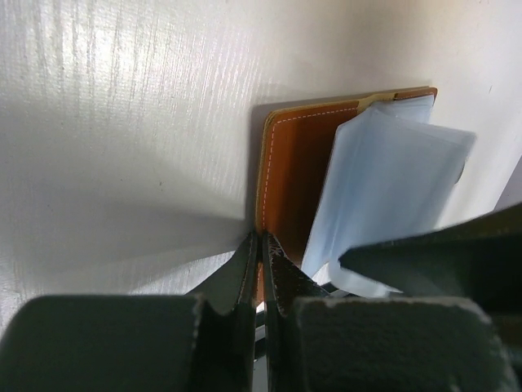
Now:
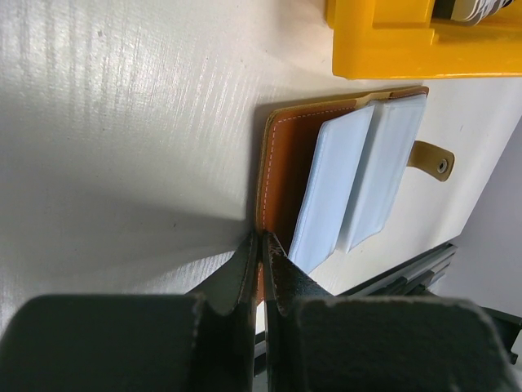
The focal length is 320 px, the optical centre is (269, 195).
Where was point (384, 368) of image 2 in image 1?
on the gripper
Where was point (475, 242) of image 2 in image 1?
hidden
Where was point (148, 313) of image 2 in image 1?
on the gripper
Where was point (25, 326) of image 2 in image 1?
on the gripper
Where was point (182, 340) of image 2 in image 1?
on the gripper
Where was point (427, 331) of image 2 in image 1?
on the gripper
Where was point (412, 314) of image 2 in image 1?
on the gripper
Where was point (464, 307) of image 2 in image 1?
on the gripper
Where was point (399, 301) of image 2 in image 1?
on the gripper
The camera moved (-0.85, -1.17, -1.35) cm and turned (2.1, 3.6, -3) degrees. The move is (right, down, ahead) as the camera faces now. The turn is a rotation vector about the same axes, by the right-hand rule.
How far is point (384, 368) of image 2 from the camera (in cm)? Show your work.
Match in image 1: it moves with the camera, so can't triangulate
Depth by eye ~ 2.8 cm
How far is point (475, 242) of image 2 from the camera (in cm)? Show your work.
Match in image 1: hidden, so can't triangulate
Depth by eye ~ 68.6 cm
